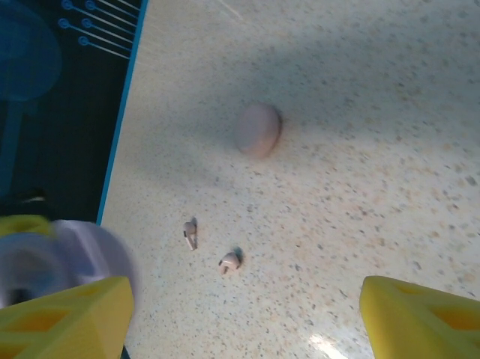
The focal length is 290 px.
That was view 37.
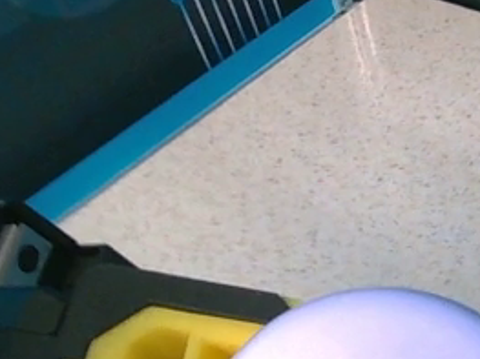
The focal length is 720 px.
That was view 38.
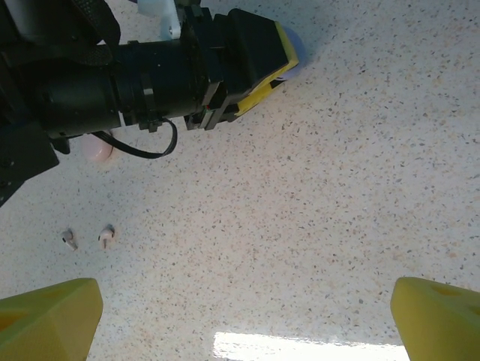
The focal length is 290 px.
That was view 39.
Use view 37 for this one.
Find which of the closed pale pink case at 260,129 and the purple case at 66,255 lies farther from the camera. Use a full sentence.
Between the closed pale pink case at 260,129 and the purple case at 66,255, the greater distance from the camera belongs to the closed pale pink case.
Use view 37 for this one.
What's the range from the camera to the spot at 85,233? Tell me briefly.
The spot at 85,233 is at a depth of 0.095 m.
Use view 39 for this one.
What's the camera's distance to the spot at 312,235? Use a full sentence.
From where the picture was taken, the spot at 312,235 is about 0.275 m away.
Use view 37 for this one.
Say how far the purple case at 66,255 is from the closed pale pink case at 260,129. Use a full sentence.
Between the purple case at 66,255 and the closed pale pink case at 260,129, the distance is 0.182 m.
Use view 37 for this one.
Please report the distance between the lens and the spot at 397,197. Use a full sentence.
The distance from the camera to the spot at 397,197 is 0.173 m.
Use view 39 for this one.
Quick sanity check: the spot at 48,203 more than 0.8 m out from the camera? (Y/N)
N
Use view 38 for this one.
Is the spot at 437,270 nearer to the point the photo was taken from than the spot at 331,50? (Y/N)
Y
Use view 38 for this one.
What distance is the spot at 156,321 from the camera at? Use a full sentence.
The estimated depth of the spot at 156,321 from the camera is 0.133 m.
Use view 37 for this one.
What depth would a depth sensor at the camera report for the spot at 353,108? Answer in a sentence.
The distance between the camera and the spot at 353,108 comes out to 0.204 m.
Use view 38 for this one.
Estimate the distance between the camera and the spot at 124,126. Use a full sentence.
The picture puts the spot at 124,126 at a depth of 0.795 m.
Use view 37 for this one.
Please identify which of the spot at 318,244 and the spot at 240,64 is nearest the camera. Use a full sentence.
Between the spot at 318,244 and the spot at 240,64, the one more in the foreground is the spot at 318,244.
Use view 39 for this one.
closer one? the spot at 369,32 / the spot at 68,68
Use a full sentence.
Between the spot at 369,32 and the spot at 68,68, the lens is nearest to the spot at 68,68.
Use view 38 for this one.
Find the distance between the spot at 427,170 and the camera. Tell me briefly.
The spot at 427,170 is at a depth of 0.593 m.
